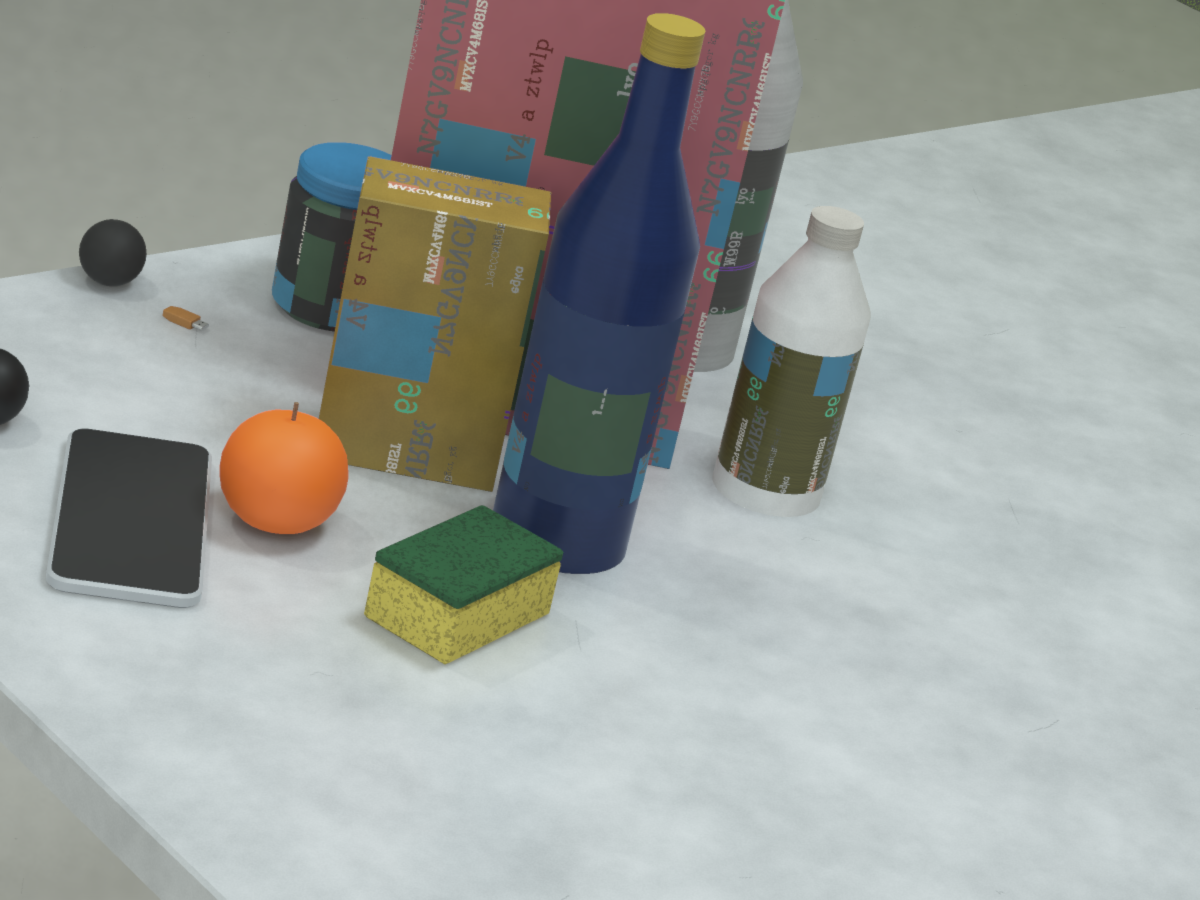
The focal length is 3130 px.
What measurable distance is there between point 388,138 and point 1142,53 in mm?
1479

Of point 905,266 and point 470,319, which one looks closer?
point 470,319

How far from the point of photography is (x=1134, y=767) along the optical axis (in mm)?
1619

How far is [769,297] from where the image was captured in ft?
5.706

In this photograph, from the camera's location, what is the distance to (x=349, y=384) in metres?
1.706

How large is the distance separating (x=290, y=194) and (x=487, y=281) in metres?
0.223

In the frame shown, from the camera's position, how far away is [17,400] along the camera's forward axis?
1.670 metres

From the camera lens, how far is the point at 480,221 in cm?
166.1

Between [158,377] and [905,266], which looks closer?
[158,377]

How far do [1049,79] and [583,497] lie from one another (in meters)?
3.207

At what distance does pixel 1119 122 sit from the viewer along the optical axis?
2488 millimetres

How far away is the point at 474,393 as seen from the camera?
1.708m

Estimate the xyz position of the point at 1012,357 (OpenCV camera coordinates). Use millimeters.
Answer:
(269, -60, 2043)

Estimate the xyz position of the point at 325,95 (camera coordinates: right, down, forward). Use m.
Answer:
(-0.358, -0.462, 4.082)

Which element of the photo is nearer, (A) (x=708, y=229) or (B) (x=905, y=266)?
(A) (x=708, y=229)

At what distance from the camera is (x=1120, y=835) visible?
61.35 inches

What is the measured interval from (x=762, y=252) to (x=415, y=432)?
461 millimetres
